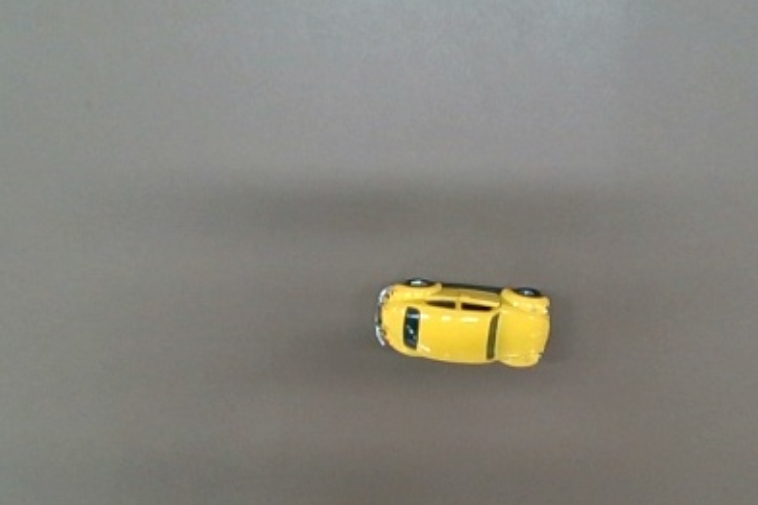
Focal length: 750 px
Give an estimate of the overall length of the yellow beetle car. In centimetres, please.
10.9
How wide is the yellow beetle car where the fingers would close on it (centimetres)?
4.8
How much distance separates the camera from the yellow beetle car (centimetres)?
44.9
